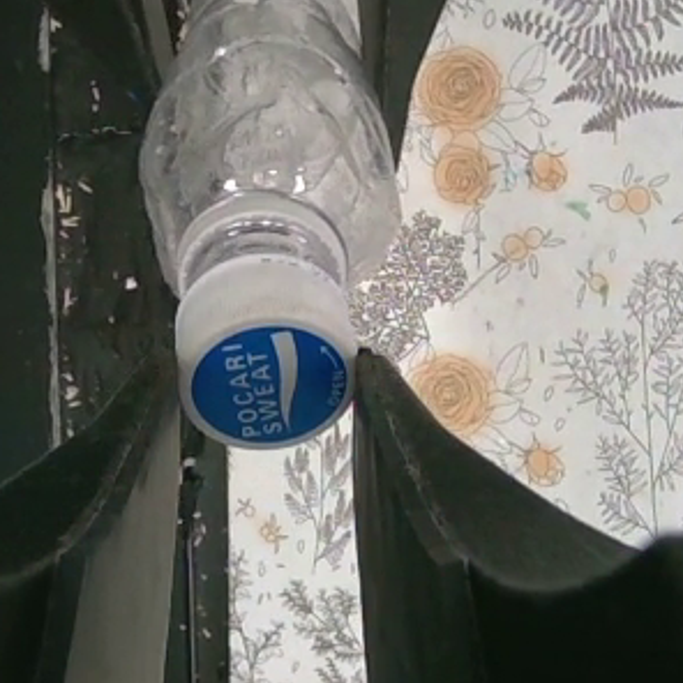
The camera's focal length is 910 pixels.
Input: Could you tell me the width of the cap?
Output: approximately 1.1 inches
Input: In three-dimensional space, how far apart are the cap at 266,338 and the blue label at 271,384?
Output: approximately 0.3 inches
